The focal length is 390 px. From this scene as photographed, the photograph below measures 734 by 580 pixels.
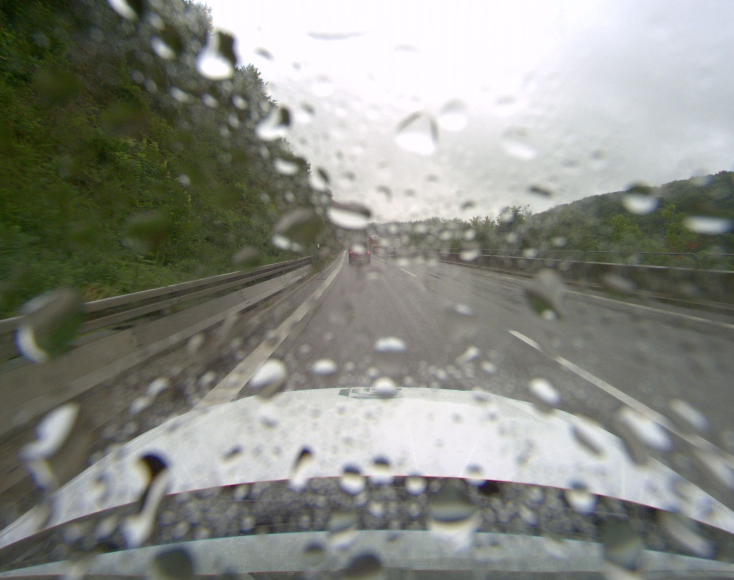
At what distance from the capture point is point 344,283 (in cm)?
1535

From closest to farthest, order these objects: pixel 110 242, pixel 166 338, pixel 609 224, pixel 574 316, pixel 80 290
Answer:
pixel 166 338
pixel 80 290
pixel 574 316
pixel 110 242
pixel 609 224

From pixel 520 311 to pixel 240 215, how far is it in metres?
17.3

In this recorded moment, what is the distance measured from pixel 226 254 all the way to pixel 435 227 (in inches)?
2001

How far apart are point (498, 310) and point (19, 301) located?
843 cm

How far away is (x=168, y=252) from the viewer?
1068cm

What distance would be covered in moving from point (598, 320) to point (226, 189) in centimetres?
2013

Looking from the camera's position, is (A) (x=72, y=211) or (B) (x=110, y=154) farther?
(B) (x=110, y=154)

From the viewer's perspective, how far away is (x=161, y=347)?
5.33 m

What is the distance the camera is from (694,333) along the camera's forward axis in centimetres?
667

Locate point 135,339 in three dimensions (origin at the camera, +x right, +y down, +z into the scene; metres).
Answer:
(-2.87, 0.59, 4.87)

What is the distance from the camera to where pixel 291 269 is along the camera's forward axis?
50.8 feet

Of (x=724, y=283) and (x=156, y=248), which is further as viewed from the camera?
(x=156, y=248)

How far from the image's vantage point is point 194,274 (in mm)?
9200

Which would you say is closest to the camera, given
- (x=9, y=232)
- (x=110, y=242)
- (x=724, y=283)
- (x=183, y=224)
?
(x=9, y=232)

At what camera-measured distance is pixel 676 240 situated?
2770cm

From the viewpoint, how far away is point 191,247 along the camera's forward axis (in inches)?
506

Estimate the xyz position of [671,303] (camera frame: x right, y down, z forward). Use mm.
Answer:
(7414, 284, 9575)

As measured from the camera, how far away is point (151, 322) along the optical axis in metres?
5.42

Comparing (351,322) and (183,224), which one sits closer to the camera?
(351,322)

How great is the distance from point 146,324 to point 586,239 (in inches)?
1098

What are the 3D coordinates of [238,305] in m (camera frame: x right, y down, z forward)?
(-2.76, 0.29, 8.37)

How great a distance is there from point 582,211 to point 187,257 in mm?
31229
